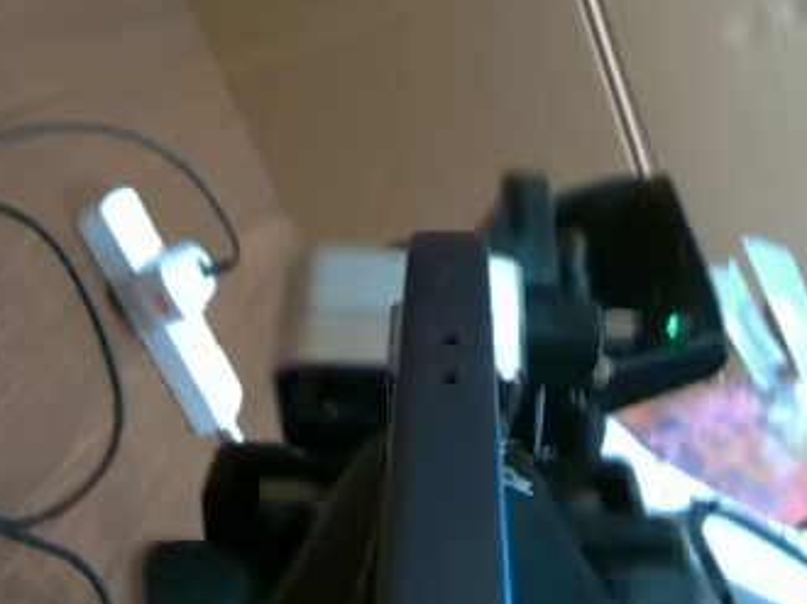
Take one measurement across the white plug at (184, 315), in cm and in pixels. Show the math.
Actual span ≈ 20.4 cm
Edges: (112, 194), (238, 406)
Apparent span = √((238 - 112)² + (406 - 194)²) = 247 px
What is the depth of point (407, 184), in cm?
99.2
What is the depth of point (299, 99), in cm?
96.3
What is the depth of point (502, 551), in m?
0.068
